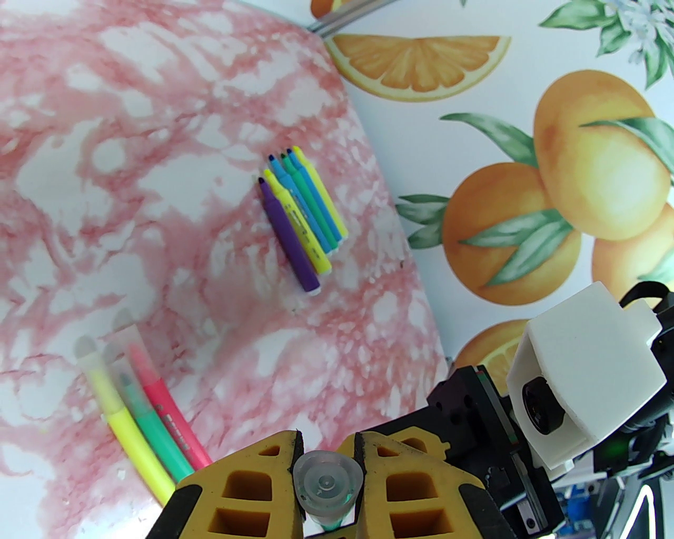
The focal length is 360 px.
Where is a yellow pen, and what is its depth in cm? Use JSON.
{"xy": [321, 265], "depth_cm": 36.0}
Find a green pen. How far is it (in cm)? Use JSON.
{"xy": [296, 175], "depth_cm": 35.8}
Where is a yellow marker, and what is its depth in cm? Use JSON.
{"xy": [298, 152], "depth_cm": 38.0}
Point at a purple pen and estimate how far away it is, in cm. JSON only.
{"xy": [284, 231], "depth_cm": 32.7}
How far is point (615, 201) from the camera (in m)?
0.452
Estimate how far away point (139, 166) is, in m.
0.220
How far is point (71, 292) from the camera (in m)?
0.164
